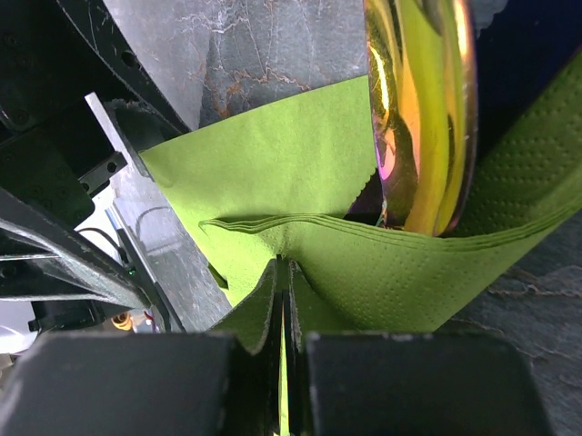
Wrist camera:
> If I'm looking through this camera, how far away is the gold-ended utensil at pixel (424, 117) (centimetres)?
about 6.8 centimetres
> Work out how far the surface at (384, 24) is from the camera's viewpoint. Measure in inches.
about 2.6 inches
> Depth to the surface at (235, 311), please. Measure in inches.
about 3.6 inches
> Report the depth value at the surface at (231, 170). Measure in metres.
about 0.157 metres
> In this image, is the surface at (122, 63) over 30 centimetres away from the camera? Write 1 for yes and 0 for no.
0
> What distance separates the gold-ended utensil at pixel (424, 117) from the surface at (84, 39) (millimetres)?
about 152 millimetres
